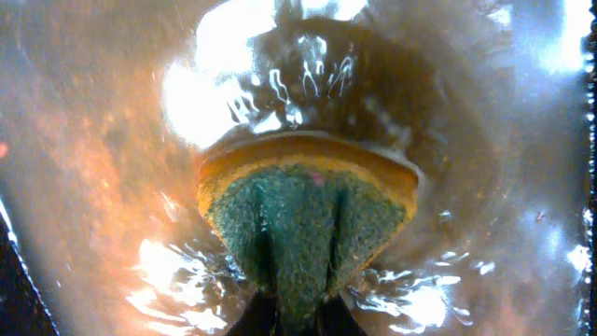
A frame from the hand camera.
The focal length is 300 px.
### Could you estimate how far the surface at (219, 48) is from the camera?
7.8cm.

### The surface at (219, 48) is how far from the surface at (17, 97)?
6.3cm.

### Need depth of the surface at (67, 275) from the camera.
10.4cm.

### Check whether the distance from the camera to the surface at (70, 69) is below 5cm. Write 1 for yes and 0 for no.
0

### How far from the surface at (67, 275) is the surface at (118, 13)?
8.8cm.

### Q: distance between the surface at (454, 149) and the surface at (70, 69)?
10.9cm.

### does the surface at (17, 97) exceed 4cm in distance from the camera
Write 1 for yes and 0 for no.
1

